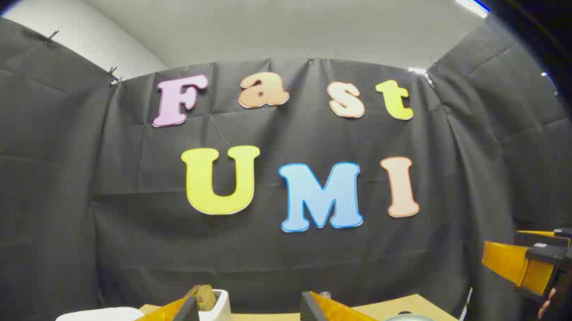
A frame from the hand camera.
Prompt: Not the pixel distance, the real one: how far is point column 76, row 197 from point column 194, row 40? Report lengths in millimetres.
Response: approx. 2157 mm

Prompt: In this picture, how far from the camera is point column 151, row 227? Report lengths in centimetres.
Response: approx. 85.4 cm

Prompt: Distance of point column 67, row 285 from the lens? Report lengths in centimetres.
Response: approx. 50.4 cm

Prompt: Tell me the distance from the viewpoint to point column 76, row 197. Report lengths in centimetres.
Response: approx. 73.8 cm

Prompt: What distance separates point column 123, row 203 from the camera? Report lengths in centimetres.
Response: approx. 86.5 cm

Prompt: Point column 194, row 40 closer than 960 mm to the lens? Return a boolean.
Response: false

